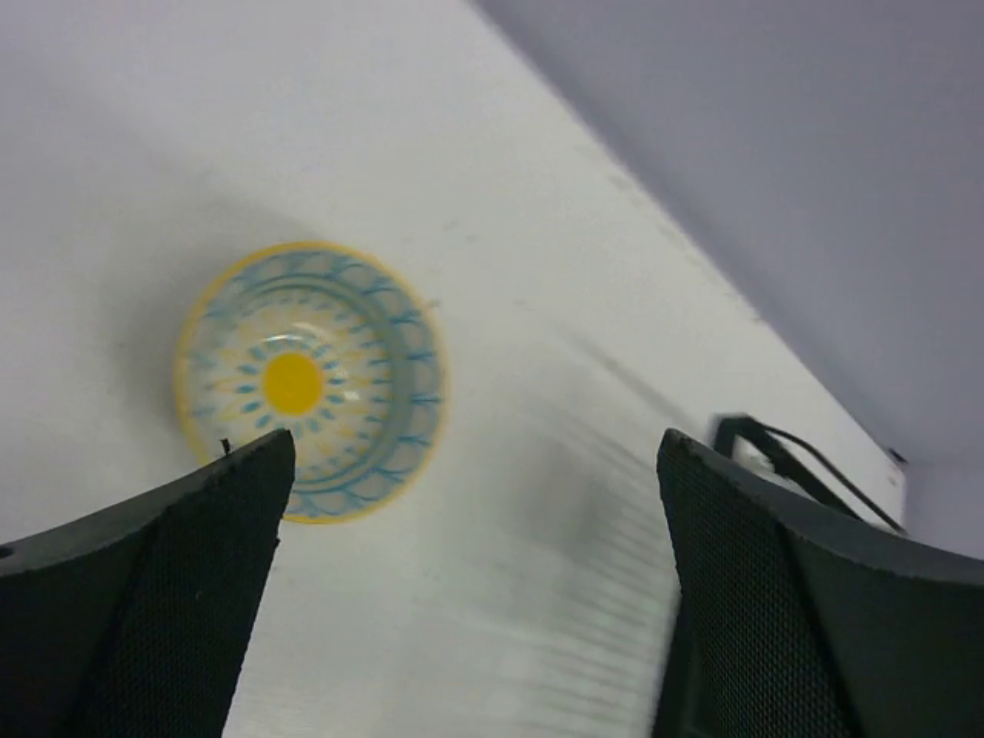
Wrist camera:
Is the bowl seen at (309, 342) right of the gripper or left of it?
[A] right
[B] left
[B]
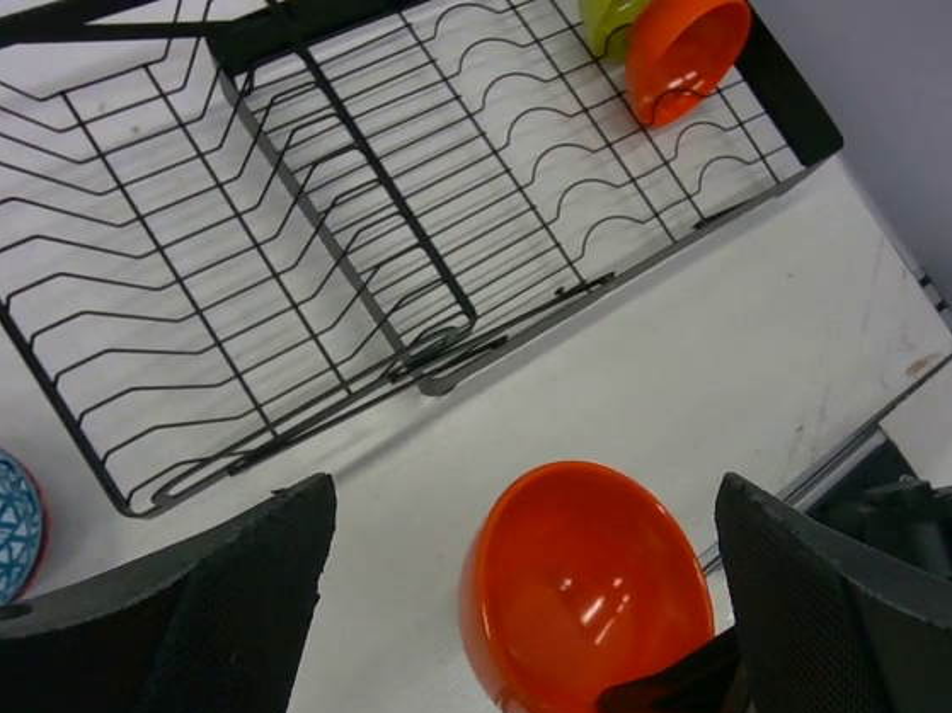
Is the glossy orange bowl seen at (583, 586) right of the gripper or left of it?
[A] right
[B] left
[A]
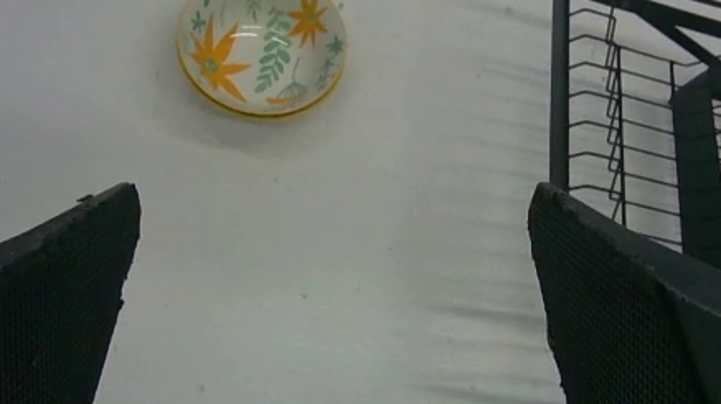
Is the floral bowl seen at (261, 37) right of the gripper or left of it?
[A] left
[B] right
[A]
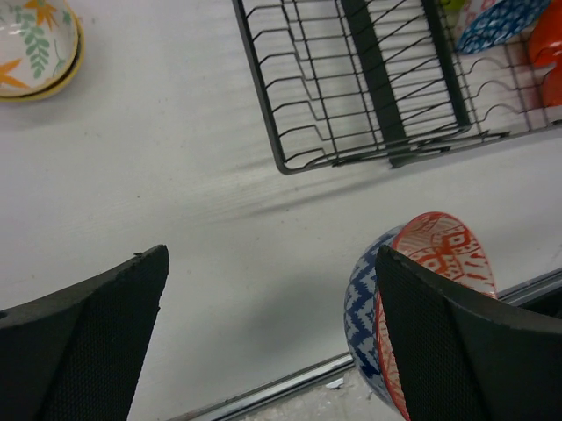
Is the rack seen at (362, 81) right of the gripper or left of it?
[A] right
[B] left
[A]
